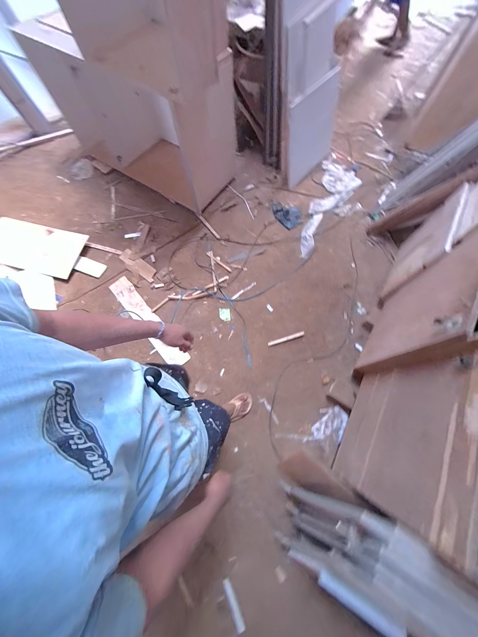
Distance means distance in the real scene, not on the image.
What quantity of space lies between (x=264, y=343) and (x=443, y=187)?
1.555 meters

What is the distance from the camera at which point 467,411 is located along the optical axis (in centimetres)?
58.8

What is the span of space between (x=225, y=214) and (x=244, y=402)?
159.0cm

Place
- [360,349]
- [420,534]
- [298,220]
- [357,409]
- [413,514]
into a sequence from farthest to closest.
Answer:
[298,220] → [360,349] → [357,409] → [413,514] → [420,534]

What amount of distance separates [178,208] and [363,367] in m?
2.007

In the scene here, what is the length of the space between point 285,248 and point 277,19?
54.03 inches

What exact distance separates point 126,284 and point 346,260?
179.8cm

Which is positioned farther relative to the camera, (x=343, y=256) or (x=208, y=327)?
(x=343, y=256)

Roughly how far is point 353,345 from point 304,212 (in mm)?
1250

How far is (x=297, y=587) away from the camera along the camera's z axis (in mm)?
1047

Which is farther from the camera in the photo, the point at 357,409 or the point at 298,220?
the point at 298,220

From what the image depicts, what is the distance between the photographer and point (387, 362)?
108.9 centimetres

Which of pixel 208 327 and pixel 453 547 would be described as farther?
pixel 208 327

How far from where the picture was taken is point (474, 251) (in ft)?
2.737

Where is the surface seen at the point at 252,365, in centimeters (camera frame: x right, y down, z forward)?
(9.2, 31.9, 147.1)

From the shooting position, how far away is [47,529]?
0.164 meters

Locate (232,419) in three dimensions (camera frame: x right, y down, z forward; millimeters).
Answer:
(-38, 635, 1358)

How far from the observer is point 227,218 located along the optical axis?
195.5cm

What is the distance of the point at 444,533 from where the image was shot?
50.3 cm

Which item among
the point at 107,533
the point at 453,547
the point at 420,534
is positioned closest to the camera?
the point at 107,533

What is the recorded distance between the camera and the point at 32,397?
20.0 centimetres

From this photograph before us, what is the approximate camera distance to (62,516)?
0.175 m

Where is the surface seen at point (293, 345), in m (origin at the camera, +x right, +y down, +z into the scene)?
(0.393, 0.198, 1.565)
